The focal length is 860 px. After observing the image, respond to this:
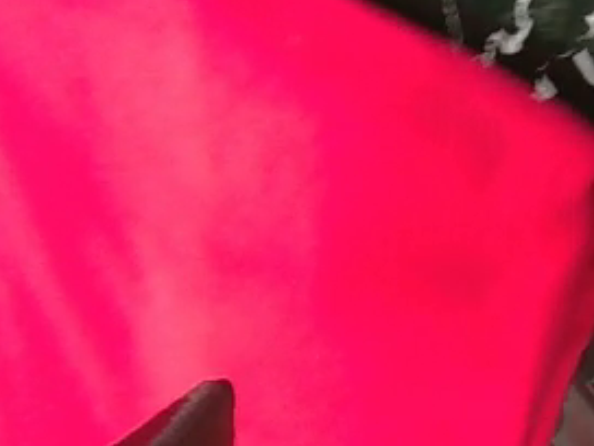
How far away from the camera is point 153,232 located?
0.691 ft

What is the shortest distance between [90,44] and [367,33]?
77 mm

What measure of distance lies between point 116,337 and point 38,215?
0.039 metres

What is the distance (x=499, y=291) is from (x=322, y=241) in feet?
0.134

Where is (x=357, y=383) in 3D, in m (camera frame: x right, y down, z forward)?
(0.013, 0.035, 0.184)

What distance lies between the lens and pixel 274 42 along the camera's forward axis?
0.583ft

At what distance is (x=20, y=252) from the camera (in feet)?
0.802

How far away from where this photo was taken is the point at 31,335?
24.9cm

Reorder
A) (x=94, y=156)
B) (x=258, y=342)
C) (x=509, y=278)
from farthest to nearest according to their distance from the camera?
(x=94, y=156) > (x=258, y=342) > (x=509, y=278)

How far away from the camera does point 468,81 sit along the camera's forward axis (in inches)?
6.06

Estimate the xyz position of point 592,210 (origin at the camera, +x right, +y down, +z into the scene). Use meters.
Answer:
(0.052, -0.002, 0.146)

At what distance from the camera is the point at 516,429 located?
0.162 meters

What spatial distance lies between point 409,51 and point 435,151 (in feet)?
0.063

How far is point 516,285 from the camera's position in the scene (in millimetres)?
156

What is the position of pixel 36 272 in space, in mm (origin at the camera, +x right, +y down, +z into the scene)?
(-70, 14, 242)

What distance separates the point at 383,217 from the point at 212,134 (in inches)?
1.79

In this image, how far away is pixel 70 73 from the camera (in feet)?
0.714

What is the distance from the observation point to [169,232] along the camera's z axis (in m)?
0.207

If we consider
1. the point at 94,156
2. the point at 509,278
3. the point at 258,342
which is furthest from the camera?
the point at 94,156

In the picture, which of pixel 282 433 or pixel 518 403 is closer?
pixel 518 403

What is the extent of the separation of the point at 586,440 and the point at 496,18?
83mm
